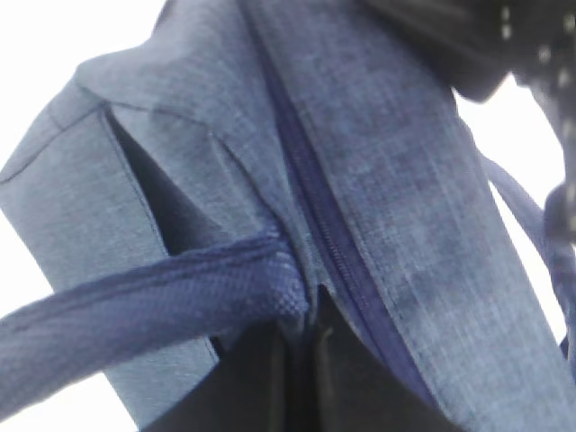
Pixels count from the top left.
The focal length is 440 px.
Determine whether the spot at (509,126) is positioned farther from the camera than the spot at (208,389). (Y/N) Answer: Y
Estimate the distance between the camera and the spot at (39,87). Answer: 22.2 centimetres
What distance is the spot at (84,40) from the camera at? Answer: 23.7 centimetres
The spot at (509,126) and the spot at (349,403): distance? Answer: 44.7 centimetres
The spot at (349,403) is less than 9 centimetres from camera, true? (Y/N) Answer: Y
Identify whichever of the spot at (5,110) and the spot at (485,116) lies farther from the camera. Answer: the spot at (485,116)
